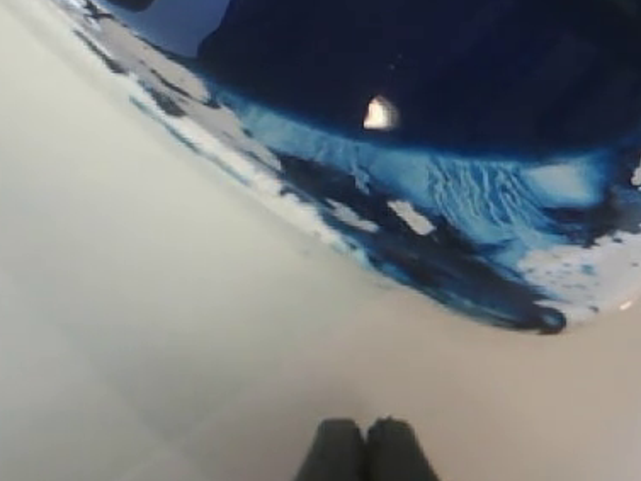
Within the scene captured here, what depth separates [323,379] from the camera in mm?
135

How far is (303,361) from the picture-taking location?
135 millimetres

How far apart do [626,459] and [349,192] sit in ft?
0.228

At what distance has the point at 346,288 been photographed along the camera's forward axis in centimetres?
14.5

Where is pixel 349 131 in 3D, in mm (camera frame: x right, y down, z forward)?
(5, -20, 155)

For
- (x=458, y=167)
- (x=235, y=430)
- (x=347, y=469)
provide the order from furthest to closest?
(x=458, y=167) > (x=235, y=430) > (x=347, y=469)

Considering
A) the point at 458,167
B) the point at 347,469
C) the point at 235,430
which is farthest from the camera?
the point at 458,167

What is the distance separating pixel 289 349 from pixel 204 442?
0.069 ft

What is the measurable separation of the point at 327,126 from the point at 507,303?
0.162 feet

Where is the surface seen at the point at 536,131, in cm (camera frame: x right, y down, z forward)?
(4.6, -2.3, 17.6)

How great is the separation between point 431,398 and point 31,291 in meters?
0.066

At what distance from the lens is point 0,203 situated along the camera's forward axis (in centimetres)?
13.0

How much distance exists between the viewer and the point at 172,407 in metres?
0.123

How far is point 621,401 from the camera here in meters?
0.155

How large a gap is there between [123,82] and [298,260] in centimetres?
4.2

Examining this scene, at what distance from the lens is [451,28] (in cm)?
18.3

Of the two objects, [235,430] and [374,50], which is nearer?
[235,430]

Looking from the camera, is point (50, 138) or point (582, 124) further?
point (582, 124)

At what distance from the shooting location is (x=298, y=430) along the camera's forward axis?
129mm

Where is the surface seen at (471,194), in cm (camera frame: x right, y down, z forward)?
(2.8, -0.9, 15.6)

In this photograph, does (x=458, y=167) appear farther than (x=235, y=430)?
Yes

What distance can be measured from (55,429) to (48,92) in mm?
58

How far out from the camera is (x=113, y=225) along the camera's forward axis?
0.135 metres
